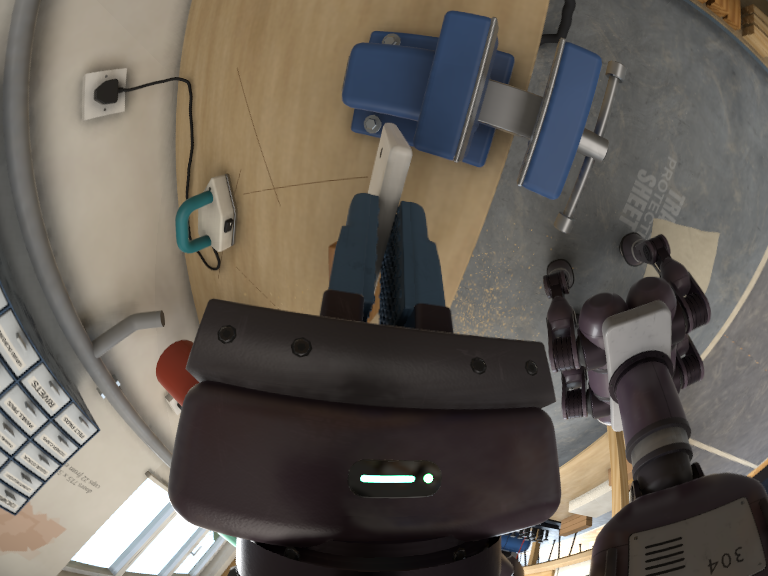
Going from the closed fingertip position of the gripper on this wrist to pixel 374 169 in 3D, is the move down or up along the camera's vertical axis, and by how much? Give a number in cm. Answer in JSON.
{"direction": "up", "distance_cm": 4.8}

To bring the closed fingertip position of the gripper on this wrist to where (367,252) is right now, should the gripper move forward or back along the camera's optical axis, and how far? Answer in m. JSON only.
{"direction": "back", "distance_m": 0.036}

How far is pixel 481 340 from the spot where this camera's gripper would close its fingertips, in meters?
0.073

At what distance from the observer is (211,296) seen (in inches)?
25.57

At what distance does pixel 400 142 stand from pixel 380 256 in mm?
51

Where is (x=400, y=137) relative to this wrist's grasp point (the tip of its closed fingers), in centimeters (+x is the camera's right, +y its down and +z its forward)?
(0.9, -4.2, -1.0)

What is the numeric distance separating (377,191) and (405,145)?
1.05 inches

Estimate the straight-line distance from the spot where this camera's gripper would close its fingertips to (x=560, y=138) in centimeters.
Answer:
13.1

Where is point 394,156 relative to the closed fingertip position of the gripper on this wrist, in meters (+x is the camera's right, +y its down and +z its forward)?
(0.006, -0.024, -0.026)

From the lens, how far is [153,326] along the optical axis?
52.2 centimetres

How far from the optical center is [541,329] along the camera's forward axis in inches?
47.85

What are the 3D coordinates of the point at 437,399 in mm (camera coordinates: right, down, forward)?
(12, 25, 62)

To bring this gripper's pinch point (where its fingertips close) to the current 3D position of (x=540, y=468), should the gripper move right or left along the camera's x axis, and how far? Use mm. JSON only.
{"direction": "right", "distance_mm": 40}

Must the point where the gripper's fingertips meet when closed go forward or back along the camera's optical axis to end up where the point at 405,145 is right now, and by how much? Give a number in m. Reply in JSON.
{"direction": "back", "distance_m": 0.025}

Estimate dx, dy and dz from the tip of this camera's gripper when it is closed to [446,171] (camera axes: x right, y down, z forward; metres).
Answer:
(0.072, -0.105, 0.175)

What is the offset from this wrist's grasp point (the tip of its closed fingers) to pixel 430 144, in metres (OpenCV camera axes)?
(0.033, -0.071, 0.050)

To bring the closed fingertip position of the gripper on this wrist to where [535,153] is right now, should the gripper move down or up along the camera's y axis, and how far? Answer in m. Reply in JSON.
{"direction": "up", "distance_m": 0.059}

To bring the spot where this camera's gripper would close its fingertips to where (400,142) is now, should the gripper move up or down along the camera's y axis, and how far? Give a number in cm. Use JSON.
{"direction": "up", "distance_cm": 3.3}

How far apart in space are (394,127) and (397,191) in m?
0.063

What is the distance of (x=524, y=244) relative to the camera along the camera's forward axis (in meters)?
1.087
